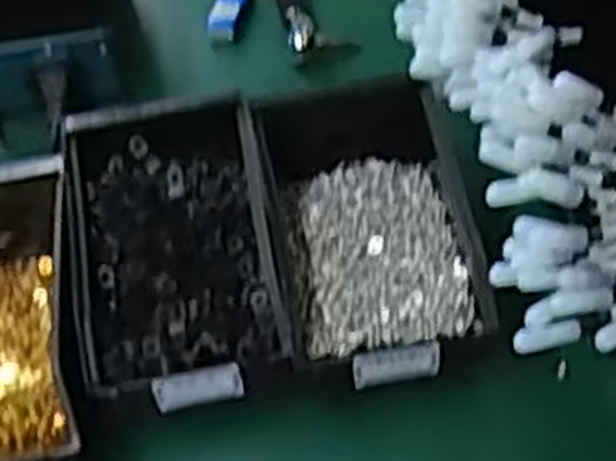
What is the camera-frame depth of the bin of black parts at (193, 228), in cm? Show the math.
Opposite edges: (149, 105), (191, 372)
Physical size across the line of sight ≈ 14.6 cm
Size in the image = √((191 - 149)² + (372 - 105)²) = 270 px
Focal length ≈ 1070 px
Distance from the camera = focal length × physical size / size in the image = 1070 × 14.6 / 270 = 57.9 cm
